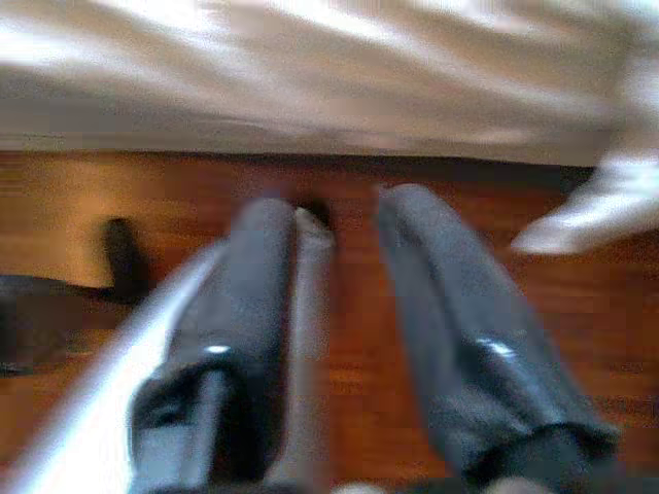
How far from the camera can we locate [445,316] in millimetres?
61

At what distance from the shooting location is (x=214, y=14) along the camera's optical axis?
0.759 feet

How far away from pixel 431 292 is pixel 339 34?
0.218 metres

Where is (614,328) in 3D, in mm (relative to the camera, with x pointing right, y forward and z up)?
(625, 877, -186)

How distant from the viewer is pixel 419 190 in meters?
0.087

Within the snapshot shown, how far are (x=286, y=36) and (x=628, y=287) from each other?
3.095 feet

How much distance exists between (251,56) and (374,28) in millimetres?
76

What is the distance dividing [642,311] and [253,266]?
1.074 m

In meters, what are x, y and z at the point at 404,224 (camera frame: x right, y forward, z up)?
(0.015, 0.080, 0.003)

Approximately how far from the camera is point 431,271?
6.7 cm

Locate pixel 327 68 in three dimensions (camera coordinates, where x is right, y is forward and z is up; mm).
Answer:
(2, 257, 109)

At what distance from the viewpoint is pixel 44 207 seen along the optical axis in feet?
2.845

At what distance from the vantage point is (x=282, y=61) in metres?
0.253

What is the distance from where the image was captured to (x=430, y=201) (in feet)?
0.270

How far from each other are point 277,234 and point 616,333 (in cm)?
104.5

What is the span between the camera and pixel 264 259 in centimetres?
6.8

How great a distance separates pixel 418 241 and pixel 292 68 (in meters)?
0.218

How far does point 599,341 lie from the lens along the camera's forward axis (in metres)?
0.880
